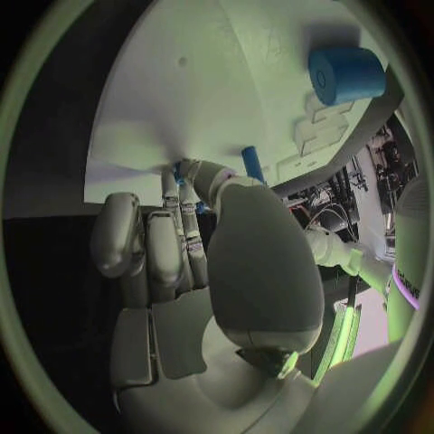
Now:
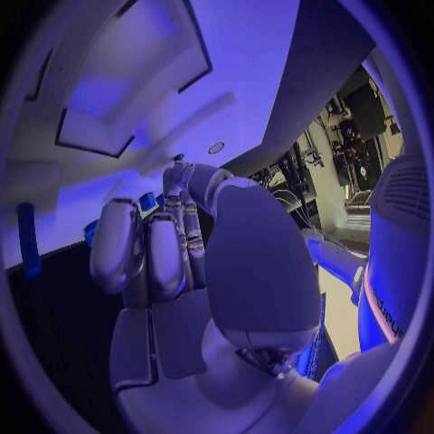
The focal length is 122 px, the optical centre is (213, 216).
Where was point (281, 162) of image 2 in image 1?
[331, 180]
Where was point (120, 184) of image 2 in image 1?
[264, 169]
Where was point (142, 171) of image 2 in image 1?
[279, 166]
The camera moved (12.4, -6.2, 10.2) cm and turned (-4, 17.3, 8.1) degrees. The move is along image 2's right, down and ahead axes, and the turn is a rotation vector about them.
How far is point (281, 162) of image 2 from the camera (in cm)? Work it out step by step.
Same point in image 1: (331, 180)
Lens distortion: too large to triangulate
Depth by eye ≈ 54.6 cm
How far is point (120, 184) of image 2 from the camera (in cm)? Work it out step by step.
Same point in image 1: (264, 169)
Lens distortion: too large to triangulate
Depth by eye ≈ 11.4 cm
